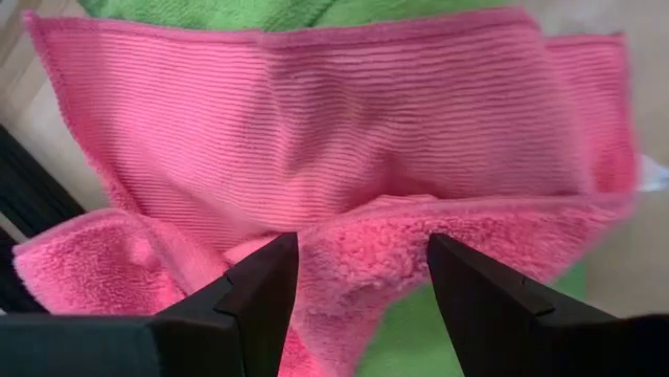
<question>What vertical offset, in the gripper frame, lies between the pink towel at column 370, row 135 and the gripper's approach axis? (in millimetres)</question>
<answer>A correction of 33 millimetres up.</answer>
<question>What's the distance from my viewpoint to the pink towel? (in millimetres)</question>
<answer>The pink towel sits about 118 millimetres away.</answer>
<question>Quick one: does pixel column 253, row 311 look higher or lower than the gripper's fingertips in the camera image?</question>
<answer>Pixel column 253, row 311 is lower in the camera image.</answer>
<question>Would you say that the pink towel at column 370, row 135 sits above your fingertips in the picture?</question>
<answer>Yes.</answer>
